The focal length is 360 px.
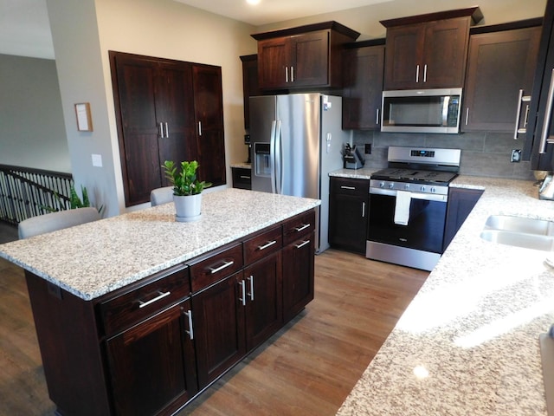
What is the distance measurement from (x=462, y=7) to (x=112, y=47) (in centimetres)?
336

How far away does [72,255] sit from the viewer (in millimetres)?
1621

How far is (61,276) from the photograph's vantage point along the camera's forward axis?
54.9 inches

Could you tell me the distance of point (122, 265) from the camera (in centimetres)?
150

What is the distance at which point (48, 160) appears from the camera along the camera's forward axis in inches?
289

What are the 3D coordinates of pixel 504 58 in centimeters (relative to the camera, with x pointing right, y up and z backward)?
(197, 130, -311)

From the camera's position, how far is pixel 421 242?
3.55 metres

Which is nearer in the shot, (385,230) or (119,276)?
(119,276)

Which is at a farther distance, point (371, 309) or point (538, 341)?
point (371, 309)

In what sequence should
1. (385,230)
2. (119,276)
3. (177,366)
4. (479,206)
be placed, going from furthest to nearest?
(385,230) > (479,206) > (177,366) > (119,276)

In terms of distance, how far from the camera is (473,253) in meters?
1.57

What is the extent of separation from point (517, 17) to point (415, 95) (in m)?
1.11

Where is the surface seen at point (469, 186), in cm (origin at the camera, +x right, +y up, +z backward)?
(172, 19, -319)

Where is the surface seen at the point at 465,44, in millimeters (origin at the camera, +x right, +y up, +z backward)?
(1680, 1456, -3199)

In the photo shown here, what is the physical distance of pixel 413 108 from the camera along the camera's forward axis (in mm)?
3557

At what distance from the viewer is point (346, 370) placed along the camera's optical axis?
2.23 metres

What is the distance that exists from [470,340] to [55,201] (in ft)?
18.1

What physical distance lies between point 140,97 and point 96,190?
1.05 meters

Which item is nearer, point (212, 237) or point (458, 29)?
point (212, 237)

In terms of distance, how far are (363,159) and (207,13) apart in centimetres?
250

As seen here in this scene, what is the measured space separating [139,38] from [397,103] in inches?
104

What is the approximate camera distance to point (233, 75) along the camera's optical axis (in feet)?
15.1

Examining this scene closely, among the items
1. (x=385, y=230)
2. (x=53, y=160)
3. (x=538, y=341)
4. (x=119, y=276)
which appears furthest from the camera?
(x=53, y=160)
